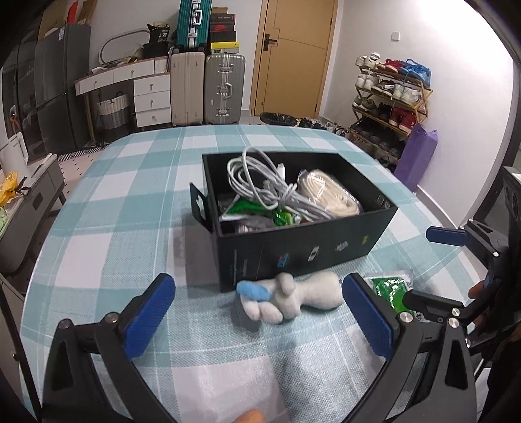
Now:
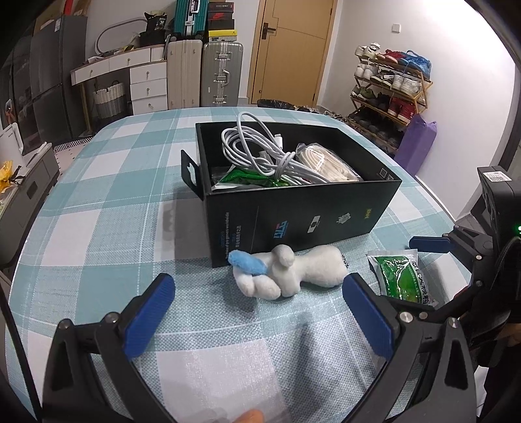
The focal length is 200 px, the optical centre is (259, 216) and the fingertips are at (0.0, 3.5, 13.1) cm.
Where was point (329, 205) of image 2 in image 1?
[327, 236]
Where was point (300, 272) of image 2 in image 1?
[301, 296]
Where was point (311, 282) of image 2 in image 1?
[310, 305]
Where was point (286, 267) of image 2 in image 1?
[288, 295]
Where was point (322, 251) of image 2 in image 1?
[320, 277]
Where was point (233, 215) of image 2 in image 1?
[241, 251]
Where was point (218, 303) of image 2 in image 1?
[227, 325]
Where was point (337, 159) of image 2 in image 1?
[338, 185]
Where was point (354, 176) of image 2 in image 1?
[353, 203]
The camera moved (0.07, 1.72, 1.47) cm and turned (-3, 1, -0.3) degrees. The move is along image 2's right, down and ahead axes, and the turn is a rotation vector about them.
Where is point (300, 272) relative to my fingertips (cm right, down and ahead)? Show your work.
Match in image 1: (301, 296)
Lens distortion: too large to triangulate
Estimated depth: about 13.9 cm
Right of the camera: about 3.0 cm
Down from the camera: about 4.0 cm
Offset = (right, down, depth) - fingertips = (3.0, 4.0, 13.9) - (0.0, 3.5, 13.1) = (3.0, 0.5, 0.8) cm
Would the fingertips close on that exact spot? maybe
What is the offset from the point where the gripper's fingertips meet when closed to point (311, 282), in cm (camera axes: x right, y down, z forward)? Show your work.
Match in image 1: (310, 305)
Lens distortion: too large to triangulate
Estimated depth: about 14.6 cm
Right of the camera: about 4.0 cm
Down from the camera: about 5.1 cm
Offset = (right, down, depth) - fingertips = (4.0, 5.1, 14.6) - (0.0, 3.5, 13.1) = (4.0, 1.6, 1.5) cm
Would the fingertips close on that exact spot? no
